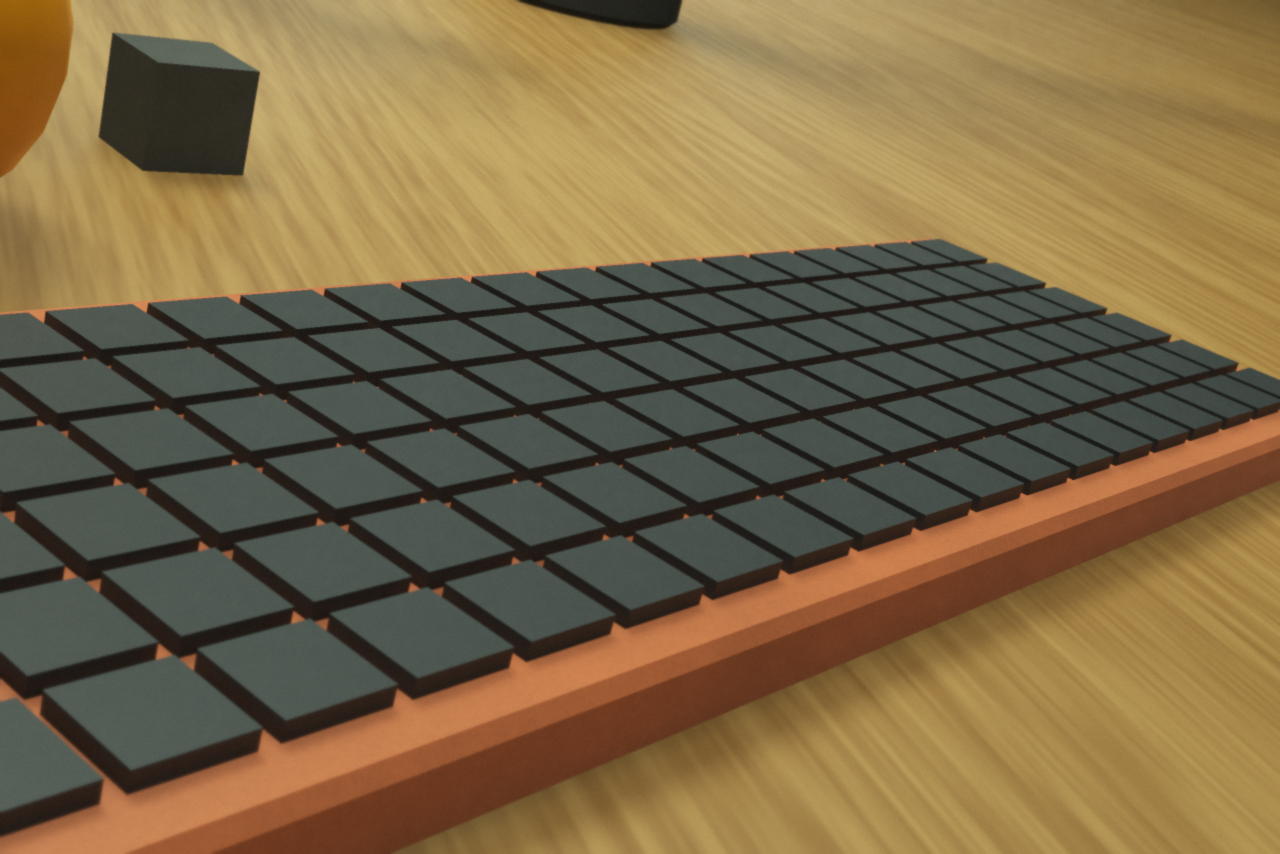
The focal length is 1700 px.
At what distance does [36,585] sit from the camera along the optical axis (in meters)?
0.198

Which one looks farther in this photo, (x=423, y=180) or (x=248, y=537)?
(x=423, y=180)

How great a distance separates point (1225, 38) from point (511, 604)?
6.259ft

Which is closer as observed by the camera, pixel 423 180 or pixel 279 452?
pixel 279 452

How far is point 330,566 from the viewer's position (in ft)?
0.705

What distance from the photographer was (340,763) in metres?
0.181

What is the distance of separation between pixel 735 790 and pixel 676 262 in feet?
0.622

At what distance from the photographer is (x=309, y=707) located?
0.184 metres

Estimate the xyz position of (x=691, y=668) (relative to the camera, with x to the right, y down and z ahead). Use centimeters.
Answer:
(0.7, 3.2, 22.4)

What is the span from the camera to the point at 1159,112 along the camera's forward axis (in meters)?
1.075

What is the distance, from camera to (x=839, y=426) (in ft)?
1.028

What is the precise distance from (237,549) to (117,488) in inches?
0.77

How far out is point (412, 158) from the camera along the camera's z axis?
1.615 feet

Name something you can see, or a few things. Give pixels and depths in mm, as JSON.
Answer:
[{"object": "keyboard", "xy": [536, 520], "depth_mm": 243}]

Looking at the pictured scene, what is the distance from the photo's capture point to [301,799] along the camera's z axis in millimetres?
175

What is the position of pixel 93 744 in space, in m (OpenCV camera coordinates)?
(-0.055, 0.032, 0.170)

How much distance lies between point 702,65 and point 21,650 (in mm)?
647
